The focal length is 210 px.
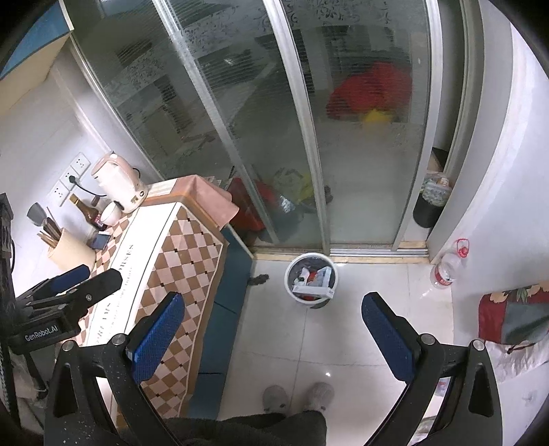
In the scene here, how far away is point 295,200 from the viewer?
1.041 meters

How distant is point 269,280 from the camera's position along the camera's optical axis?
142.4 centimetres

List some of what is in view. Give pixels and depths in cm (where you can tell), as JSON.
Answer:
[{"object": "white trash bucket", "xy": [287, 280], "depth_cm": 108.5}, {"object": "red cap", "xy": [463, 251]}, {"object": "checkered cloth", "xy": [178, 261], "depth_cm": 66.6}, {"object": "small dark scrap", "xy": [259, 279], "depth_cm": 144.5}]

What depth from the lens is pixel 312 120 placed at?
0.677 metres

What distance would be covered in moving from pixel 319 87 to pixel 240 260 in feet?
3.091

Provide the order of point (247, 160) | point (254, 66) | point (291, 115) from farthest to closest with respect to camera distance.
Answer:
point (247, 160), point (291, 115), point (254, 66)

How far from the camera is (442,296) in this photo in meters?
1.023

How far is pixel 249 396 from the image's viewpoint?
3.251ft

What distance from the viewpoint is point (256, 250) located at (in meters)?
1.530

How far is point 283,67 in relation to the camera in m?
0.522

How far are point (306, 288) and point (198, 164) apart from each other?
787 millimetres

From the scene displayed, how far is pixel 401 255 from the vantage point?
4.185 ft

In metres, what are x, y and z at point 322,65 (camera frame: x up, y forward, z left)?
(0.539, 0.501, -0.154)

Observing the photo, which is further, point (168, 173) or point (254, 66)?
point (168, 173)

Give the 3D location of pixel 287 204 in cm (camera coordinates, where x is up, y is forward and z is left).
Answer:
(15.8, 107.6, -6.8)

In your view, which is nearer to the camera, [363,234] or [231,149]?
[231,149]

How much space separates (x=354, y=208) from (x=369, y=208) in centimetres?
7.9

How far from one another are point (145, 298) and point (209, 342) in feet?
1.635
